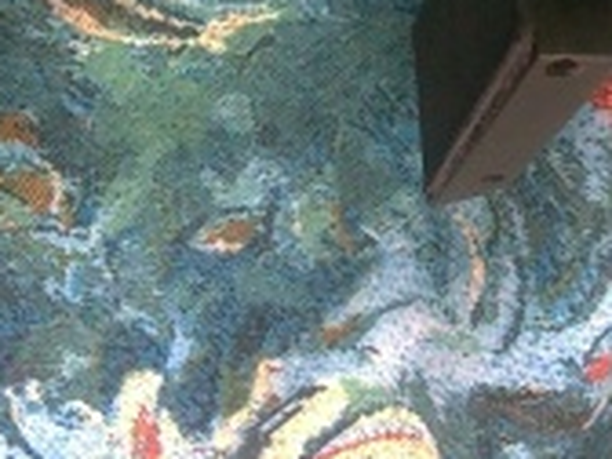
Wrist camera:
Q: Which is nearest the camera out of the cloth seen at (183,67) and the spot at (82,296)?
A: the cloth seen at (183,67)
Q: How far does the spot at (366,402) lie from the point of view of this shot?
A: roughly 5.5 inches
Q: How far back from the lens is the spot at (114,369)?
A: roughly 5.3 inches
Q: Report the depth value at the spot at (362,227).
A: roughly 4.8 inches
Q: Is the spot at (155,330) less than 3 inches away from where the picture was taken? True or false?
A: false
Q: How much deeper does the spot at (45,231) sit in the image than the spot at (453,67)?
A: roughly 1.5 inches
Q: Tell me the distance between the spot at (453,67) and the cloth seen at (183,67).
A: roughly 1.6 inches
